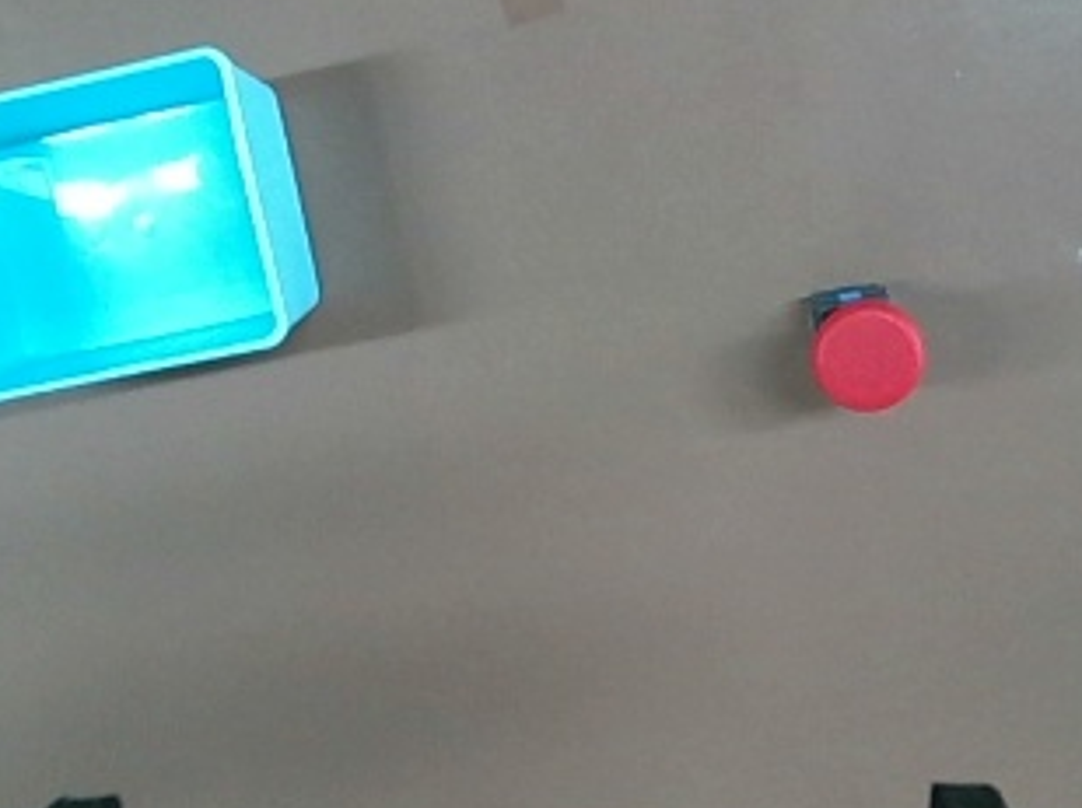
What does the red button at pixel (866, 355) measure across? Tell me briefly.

Maybe 1.6 inches.

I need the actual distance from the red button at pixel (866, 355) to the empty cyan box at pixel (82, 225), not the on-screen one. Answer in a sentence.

My estimate is 12.7 inches.

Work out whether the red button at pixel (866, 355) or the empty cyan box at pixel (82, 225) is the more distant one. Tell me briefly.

the empty cyan box

